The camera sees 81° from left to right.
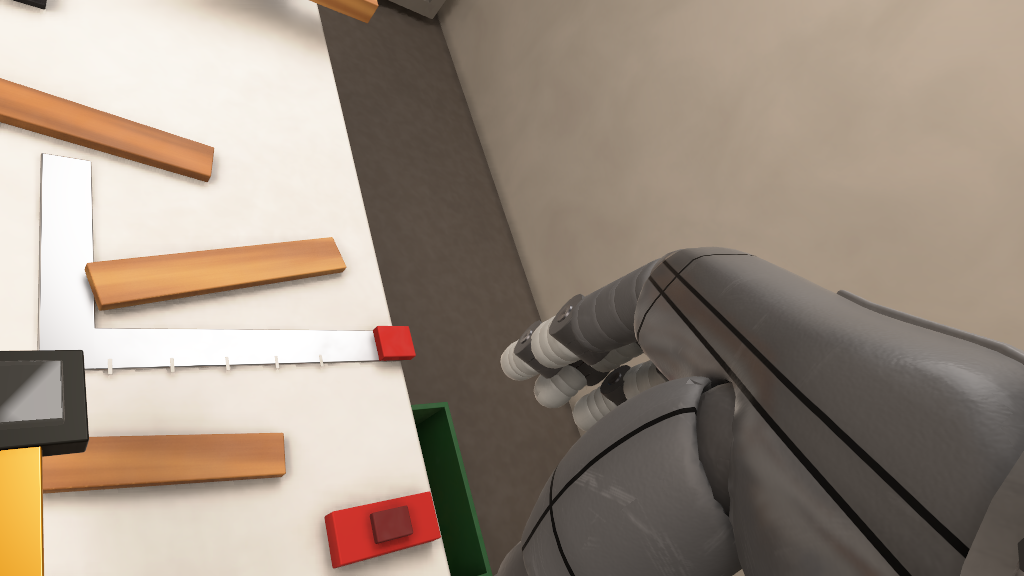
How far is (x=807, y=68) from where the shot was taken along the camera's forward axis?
5.435 feet

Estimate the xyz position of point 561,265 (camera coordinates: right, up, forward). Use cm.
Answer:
(18.9, 8.6, 229.2)

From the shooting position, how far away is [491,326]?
2.162 meters

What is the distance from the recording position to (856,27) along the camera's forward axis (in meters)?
1.570

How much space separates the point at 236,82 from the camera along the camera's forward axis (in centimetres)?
96.2

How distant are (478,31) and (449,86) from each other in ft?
0.930

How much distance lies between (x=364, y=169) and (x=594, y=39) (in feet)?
3.205

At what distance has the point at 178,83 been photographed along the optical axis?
890 mm

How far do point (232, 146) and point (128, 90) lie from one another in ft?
0.476

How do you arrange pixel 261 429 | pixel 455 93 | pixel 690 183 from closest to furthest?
pixel 261 429 < pixel 690 183 < pixel 455 93

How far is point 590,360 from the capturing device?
0.151 metres

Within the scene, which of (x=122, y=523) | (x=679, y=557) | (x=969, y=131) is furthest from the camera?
(x=969, y=131)

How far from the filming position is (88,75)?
2.639 ft

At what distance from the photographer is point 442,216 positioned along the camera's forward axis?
2.287 m

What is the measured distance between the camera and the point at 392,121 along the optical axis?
237.6 centimetres

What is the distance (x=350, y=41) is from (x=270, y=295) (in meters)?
1.962

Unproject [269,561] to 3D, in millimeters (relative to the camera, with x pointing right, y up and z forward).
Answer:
(-265, -299, 657)

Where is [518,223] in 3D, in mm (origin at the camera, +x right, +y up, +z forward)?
(27, 267, 2483)

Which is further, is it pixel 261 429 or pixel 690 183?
pixel 690 183

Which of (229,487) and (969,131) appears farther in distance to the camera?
(969,131)

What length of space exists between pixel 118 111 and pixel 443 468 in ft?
3.440

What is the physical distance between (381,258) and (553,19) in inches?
47.84
